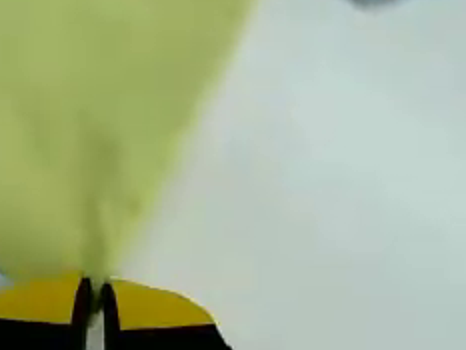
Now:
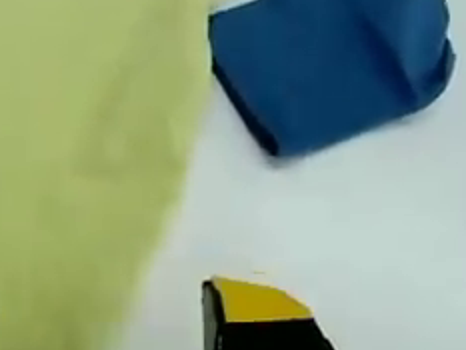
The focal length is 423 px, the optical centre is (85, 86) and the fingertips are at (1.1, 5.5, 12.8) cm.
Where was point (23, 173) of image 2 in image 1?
out of view
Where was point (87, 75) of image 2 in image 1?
out of view
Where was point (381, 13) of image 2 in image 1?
out of view
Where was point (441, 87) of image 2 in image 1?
out of view
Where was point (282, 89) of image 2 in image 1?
out of view
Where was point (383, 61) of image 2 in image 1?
out of view
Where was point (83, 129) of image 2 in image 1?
out of view
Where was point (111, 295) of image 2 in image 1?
[169, 112]
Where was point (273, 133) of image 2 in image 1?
out of view
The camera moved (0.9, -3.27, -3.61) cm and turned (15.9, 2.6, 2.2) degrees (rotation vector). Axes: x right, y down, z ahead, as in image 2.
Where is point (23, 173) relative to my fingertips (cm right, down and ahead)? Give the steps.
Same point in image 1: out of view, so can't triangulate
Estimated depth ≈ 18.8 cm
Right of the camera = (x − centre x) × depth / focal length = (23 − 85) × 18.8 / 423 = -2.8 cm
Down from the camera = (y − centre y) × depth / focal length = (173 − 86) × 18.8 / 423 = 3.9 cm
Offset = (right, down, depth) − fingertips = (-2.8, 3.9, 18.8) − (1.1, 5.5, 12.8) = (-3.9, -1.6, 6.0) cm
If I closed now, would that point be between the fingertips? no
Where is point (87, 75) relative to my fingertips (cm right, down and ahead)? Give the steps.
Same point in image 1: out of view, so can't triangulate
Estimated depth ≈ 20.8 cm
Right of the camera = (x − centre x) × depth / focal length = (87 − 85) × 20.8 / 423 = 0.1 cm
Down from the camera = (y − centre y) × depth / focal length = (75 − 86) × 20.8 / 423 = -0.5 cm
Offset = (right, down, depth) − fingertips = (0.1, -0.5, 20.8) − (1.1, 5.5, 12.8) = (-1.0, -6.0, 8.0) cm
If I closed now, would that point be between the fingertips? no
